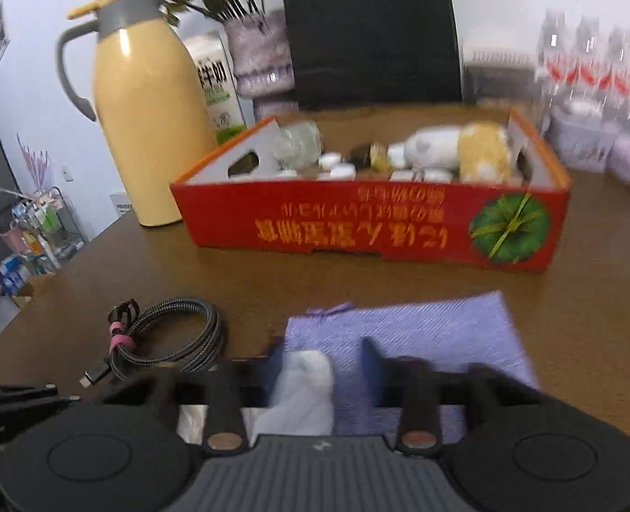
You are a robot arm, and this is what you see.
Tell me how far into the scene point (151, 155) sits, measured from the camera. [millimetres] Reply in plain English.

329mm.

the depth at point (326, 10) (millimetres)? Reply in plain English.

That's 380mm.

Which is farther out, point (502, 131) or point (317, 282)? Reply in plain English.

Point (502, 131).

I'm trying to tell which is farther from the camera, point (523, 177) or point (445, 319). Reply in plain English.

Point (523, 177) is further.

